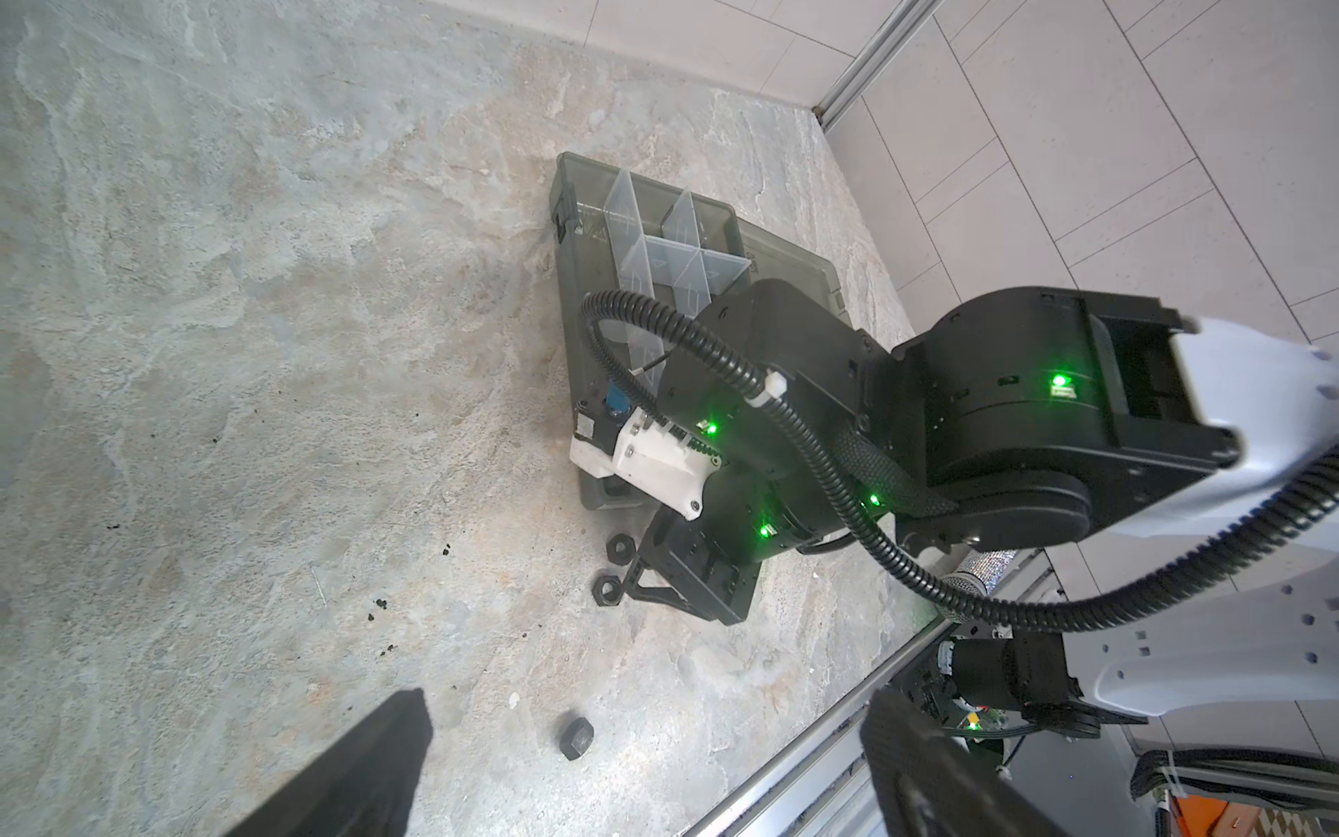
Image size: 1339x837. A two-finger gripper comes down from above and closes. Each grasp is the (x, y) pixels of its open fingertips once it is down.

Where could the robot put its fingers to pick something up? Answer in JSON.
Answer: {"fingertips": [[557, 716], [593, 763]]}

